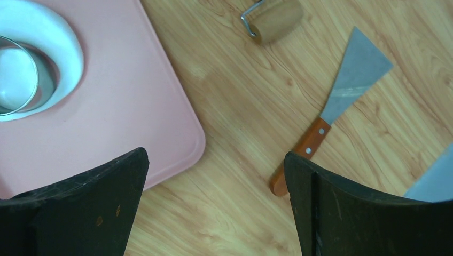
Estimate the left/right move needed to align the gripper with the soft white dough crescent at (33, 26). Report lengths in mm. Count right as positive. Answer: -180
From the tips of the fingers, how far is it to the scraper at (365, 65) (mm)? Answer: 274
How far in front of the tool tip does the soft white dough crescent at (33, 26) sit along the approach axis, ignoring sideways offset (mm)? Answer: 135
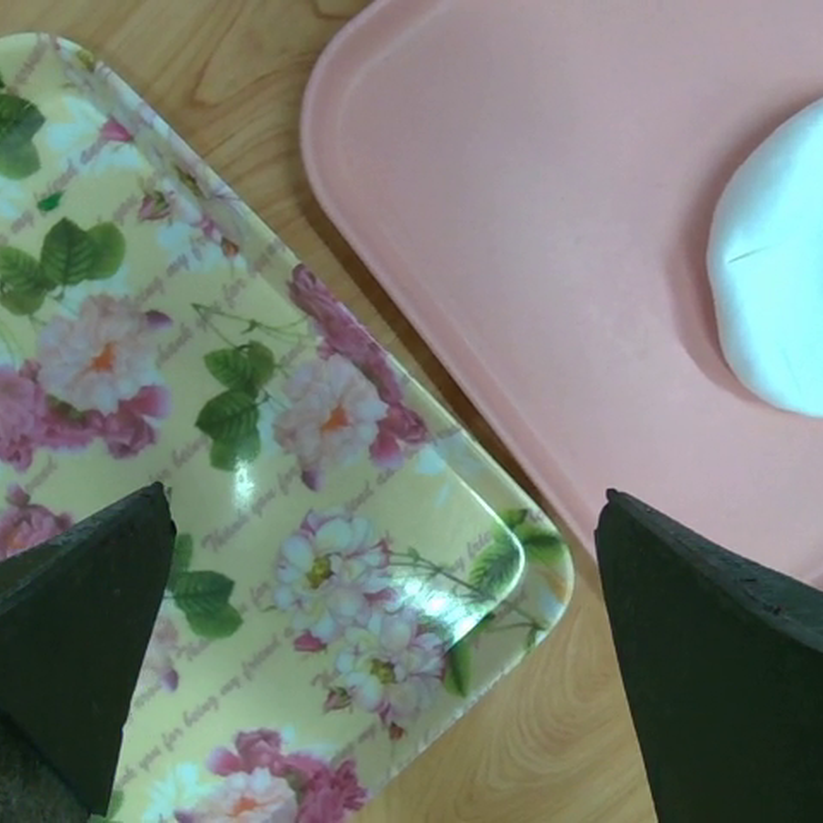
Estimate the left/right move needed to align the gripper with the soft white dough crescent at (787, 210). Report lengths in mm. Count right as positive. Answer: 106
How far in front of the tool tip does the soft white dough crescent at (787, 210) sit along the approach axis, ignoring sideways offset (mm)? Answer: 84
